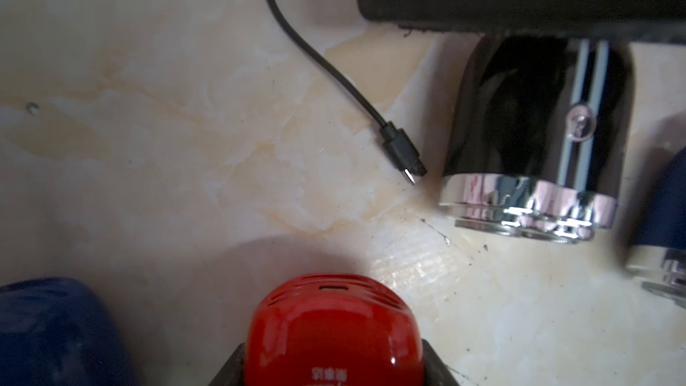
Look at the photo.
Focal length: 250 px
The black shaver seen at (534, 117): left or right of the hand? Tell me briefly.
Hmm, right.

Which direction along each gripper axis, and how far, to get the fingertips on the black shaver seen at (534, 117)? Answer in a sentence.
Go 0.062 m right, 0.079 m up and 0.018 m forward.

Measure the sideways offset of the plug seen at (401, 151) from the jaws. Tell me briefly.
Probably 0.029 m right.

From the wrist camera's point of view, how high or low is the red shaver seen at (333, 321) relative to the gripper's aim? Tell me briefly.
Roughly 0.038 m up.

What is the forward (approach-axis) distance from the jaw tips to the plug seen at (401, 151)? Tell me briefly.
Around 0.035 m to go.

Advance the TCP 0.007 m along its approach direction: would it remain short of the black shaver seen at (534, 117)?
yes

